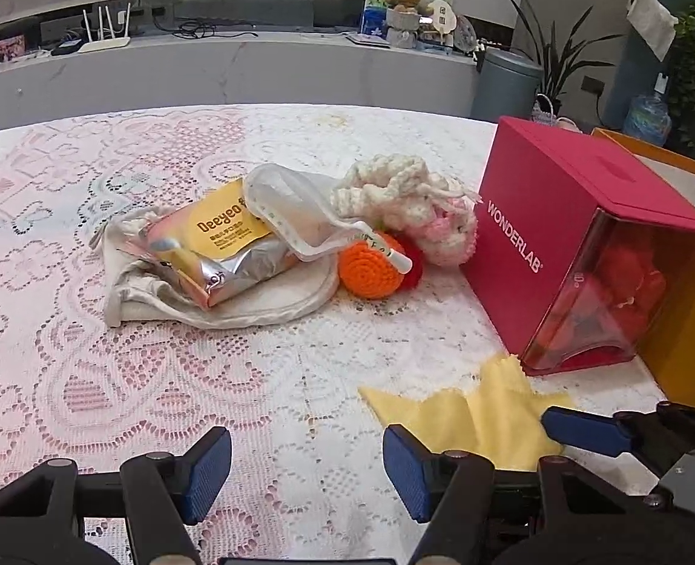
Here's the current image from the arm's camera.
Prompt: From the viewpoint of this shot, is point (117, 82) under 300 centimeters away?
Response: Yes

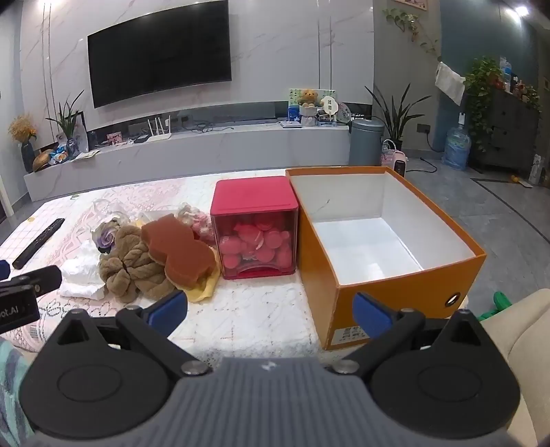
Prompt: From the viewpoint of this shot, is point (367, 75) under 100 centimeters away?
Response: No

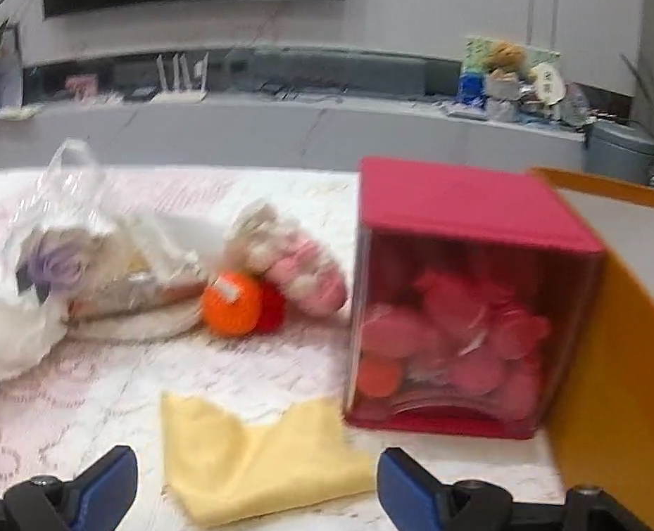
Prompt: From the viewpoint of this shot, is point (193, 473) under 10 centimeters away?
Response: No

